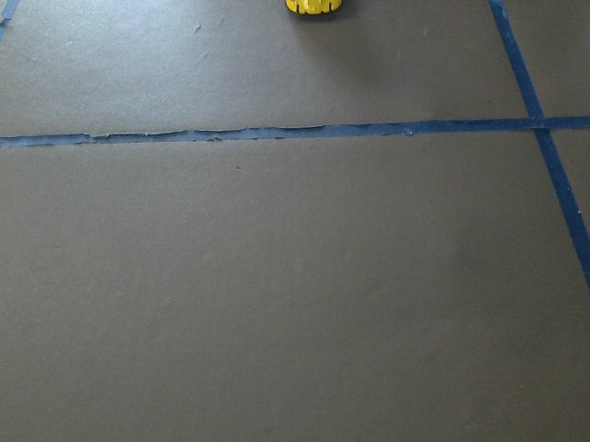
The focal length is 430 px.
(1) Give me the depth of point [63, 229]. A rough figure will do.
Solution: It's roughly 256 mm from the lens.
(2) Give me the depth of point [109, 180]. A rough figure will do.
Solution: It's roughly 272 mm from the lens.
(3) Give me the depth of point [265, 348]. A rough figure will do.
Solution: It's roughly 217 mm from the lens.
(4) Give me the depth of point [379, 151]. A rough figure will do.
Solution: It's roughly 272 mm from the lens.
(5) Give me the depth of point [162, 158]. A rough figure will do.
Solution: It's roughly 278 mm from the lens.
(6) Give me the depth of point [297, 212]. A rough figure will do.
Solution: It's roughly 254 mm from the lens.
